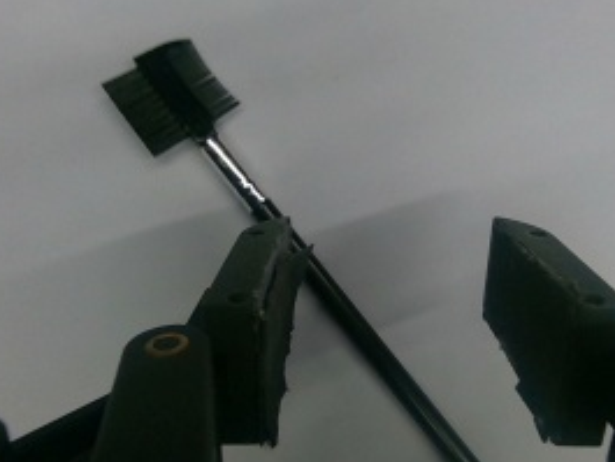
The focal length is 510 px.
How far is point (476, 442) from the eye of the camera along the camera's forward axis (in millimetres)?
118

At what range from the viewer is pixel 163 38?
13.4 centimetres

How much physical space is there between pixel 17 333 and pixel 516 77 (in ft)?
0.460

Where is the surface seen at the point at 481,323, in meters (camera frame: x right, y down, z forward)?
(0.043, 0.023, 0.122)

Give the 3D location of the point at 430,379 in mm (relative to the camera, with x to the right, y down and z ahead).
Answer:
(30, 36, 120)

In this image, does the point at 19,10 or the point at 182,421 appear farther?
the point at 19,10

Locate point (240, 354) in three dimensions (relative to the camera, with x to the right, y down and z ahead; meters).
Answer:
(-0.009, 0.017, 0.073)

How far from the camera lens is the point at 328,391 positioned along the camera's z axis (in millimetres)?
120

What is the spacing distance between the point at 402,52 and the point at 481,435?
10.0 cm

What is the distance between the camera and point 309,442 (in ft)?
0.387

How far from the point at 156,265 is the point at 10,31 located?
7.2cm

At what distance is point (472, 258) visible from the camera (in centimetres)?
12.5

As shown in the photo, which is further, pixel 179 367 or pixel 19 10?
pixel 19 10

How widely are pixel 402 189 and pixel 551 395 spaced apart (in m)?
0.067

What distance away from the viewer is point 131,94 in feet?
0.427

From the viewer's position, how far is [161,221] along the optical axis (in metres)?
0.126

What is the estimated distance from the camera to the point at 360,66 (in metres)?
0.133

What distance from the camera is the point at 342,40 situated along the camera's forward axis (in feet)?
0.439

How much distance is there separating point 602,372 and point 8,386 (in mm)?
122

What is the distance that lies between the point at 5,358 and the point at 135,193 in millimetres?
47
